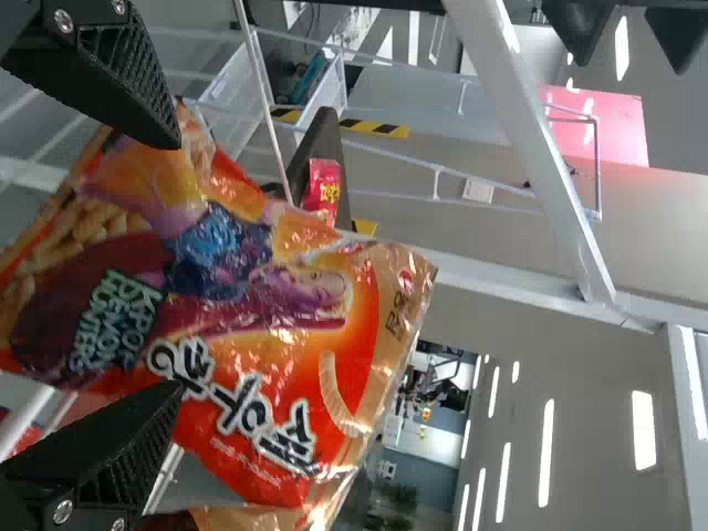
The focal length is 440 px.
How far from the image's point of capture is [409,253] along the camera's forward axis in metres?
0.272

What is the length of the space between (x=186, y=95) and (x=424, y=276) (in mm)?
1656

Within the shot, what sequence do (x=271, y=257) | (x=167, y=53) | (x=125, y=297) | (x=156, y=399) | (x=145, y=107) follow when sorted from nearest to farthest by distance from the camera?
(x=145, y=107)
(x=156, y=399)
(x=125, y=297)
(x=271, y=257)
(x=167, y=53)

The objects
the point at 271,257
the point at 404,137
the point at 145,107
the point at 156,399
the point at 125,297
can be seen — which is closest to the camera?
the point at 145,107

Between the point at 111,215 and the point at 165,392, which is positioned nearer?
the point at 165,392

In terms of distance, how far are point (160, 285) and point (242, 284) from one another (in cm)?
3.6

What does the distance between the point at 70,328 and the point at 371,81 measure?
2.267 m

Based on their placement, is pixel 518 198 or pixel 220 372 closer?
pixel 220 372

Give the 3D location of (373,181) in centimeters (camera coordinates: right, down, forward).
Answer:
(5.9, -33.1, 178.3)

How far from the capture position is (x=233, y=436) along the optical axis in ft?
0.642

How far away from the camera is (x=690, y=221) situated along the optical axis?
1588 mm

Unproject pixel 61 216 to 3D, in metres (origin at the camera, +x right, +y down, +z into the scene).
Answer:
(-0.147, -0.023, 0.213)

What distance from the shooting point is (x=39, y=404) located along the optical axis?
247 mm

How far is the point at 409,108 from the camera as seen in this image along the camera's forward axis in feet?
6.782

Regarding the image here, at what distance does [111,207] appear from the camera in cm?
20.9

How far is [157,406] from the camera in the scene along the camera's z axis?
14.8 cm

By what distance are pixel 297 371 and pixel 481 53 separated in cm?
15.9

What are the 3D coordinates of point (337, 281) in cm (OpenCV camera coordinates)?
(-1.1, 1.0, 23.4)

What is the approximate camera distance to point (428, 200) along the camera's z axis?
5.542 feet

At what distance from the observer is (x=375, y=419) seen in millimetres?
232

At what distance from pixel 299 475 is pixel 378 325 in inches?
3.23

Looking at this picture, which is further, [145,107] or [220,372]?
[220,372]

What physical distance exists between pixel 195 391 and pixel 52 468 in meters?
0.087
